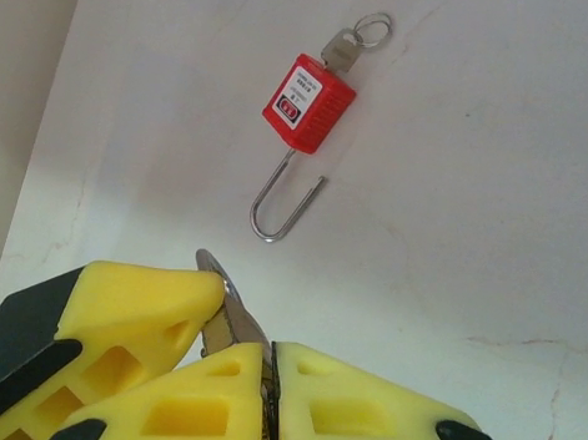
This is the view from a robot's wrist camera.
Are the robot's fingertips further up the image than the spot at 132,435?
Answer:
yes
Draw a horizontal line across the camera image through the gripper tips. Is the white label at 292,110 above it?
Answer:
yes
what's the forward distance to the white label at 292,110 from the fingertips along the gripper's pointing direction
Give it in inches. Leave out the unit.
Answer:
8.1
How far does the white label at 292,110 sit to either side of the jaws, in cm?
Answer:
1.3 right
